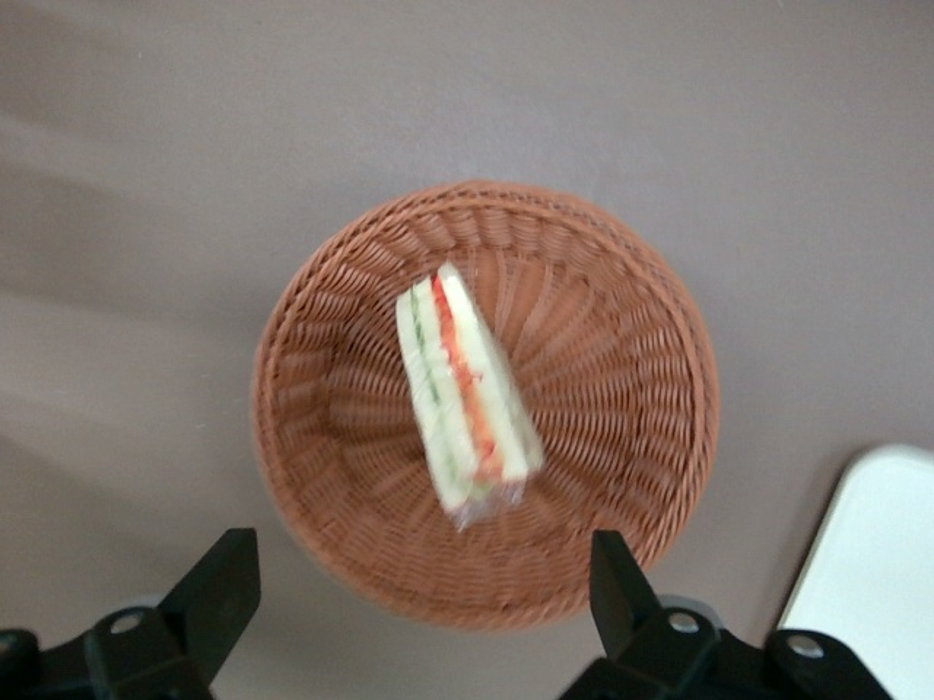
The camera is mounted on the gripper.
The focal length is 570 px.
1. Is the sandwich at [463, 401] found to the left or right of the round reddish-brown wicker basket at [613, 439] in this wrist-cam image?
Left.
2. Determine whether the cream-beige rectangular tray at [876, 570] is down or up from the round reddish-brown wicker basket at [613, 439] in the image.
Down.
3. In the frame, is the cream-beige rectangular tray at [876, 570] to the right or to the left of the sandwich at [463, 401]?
Right.
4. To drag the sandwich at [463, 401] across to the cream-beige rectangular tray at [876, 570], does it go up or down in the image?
Down.
